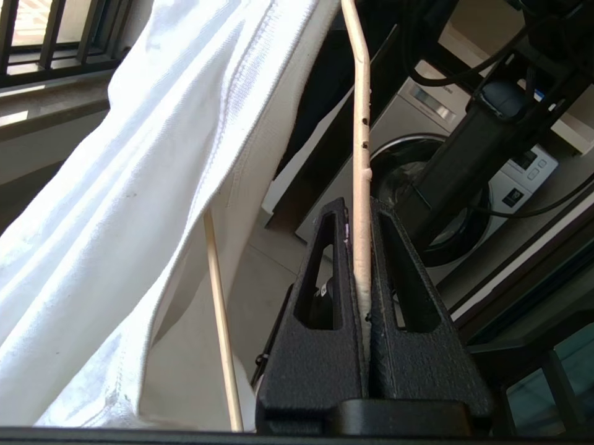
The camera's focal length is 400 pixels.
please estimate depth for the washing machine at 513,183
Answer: Around 1.277 meters
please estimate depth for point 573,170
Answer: Around 1.328 meters
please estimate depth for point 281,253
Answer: Around 1.617 meters
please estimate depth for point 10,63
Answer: Around 0.995 meters
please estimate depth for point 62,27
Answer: Around 1.079 meters
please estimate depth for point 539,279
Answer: Around 1.352 meters
